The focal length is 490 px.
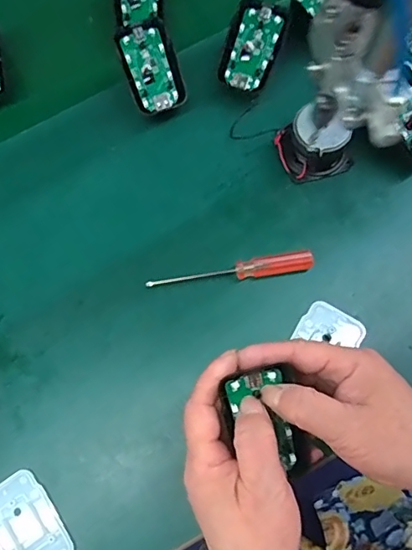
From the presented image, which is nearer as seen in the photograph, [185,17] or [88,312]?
[88,312]

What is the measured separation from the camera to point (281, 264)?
38.0 centimetres

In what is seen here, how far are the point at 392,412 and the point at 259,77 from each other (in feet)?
0.947

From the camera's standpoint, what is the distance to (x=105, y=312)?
0.377 m

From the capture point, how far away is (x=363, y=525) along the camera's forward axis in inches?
13.42

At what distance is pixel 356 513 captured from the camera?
1.166ft

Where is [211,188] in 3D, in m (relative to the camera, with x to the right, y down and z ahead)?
(0.004, -0.069, 0.411)

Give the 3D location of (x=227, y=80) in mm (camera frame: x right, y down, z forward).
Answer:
(17, -157, 422)

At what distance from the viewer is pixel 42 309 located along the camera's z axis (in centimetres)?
37.6

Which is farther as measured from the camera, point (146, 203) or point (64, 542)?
point (146, 203)

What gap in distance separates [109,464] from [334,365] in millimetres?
176

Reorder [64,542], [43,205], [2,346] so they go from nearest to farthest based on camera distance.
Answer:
1. [64,542]
2. [2,346]
3. [43,205]

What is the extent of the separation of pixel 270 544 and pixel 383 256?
0.237 meters

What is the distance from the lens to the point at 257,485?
0.244 metres

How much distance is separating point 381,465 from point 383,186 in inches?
9.38

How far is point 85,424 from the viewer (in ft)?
1.139

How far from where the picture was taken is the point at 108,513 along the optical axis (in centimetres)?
32.6

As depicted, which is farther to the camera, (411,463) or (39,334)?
(39,334)

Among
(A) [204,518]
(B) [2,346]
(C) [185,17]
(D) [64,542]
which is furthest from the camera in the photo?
(C) [185,17]

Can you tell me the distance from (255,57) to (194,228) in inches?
5.83

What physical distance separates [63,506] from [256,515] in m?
0.159

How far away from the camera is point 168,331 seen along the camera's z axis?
37.2 centimetres

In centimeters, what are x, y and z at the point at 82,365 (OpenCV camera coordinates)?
(-9.3, 6.8, 36.2)
